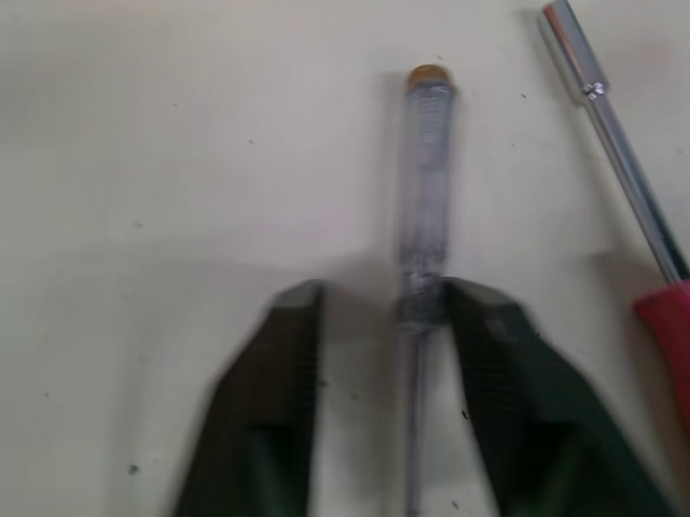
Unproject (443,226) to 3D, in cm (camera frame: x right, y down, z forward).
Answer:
(2.4, -0.8, 10.3)

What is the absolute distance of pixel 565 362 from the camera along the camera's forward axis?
6.7cm

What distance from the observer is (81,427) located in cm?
8.9

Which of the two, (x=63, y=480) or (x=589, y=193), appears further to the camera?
(x=589, y=193)

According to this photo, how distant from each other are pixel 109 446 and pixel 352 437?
0.051m

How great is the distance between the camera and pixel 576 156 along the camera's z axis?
0.370 ft

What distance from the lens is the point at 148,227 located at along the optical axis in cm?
10.2

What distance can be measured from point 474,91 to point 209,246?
83 mm

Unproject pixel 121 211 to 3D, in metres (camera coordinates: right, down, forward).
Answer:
(-0.056, -0.012, 0.103)

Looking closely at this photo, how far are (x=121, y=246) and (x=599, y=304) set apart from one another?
0.117 m

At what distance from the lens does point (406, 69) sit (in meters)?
0.118

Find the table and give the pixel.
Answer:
(162,128)

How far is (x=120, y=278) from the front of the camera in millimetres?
99

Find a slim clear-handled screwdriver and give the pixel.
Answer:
(424, 162)

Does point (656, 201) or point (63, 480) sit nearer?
point (63, 480)

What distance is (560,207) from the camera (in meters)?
0.109

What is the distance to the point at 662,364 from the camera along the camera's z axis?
0.099 metres

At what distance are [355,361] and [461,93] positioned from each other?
3.10 inches
